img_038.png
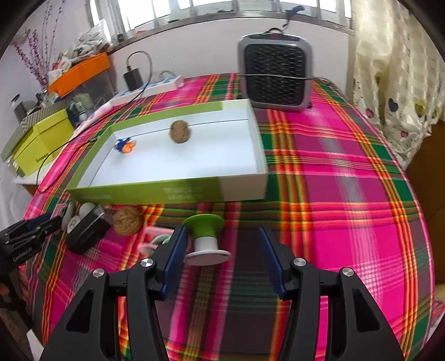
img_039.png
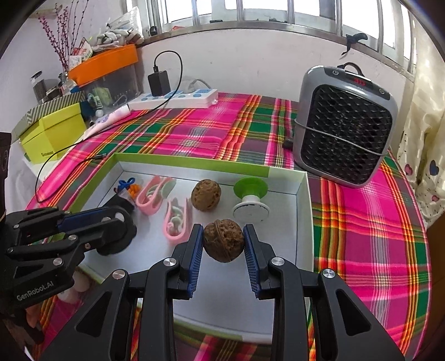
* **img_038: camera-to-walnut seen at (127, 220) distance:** 5.4 in
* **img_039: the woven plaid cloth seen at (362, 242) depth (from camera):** 5.0 in
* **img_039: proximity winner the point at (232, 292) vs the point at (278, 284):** the point at (278, 284)
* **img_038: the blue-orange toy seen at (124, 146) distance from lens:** 8.9 in
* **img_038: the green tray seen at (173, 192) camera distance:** 5.8 in
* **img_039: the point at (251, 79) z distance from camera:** 16.6 in
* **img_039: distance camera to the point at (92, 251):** 5.5 in
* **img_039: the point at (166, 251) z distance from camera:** 5.7 in
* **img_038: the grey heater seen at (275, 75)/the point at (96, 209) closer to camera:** the point at (96, 209)
